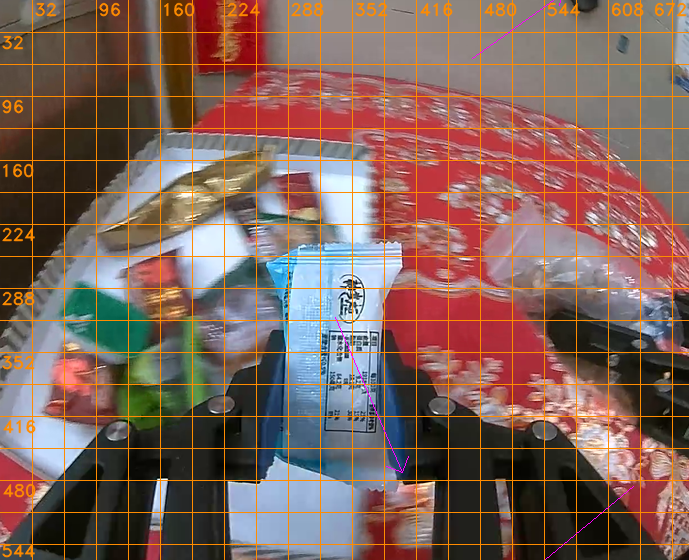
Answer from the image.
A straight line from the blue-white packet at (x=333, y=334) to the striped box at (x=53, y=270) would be 21.3 cm long.
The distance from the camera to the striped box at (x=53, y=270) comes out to 17.8 cm.
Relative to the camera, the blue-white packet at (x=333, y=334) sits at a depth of 10.6 cm.
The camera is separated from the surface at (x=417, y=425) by 7.7 cm.
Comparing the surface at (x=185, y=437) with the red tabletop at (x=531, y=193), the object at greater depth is the red tabletop at (x=531, y=193).
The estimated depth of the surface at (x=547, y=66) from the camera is 57.1 cm.
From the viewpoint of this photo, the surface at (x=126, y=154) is 53.5 cm away.
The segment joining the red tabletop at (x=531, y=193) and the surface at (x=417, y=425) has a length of 39.1 cm.
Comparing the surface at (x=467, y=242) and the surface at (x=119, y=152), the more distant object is the surface at (x=119, y=152).
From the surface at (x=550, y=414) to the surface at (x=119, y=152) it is 71.7 cm.
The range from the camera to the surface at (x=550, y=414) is 18.7 cm.
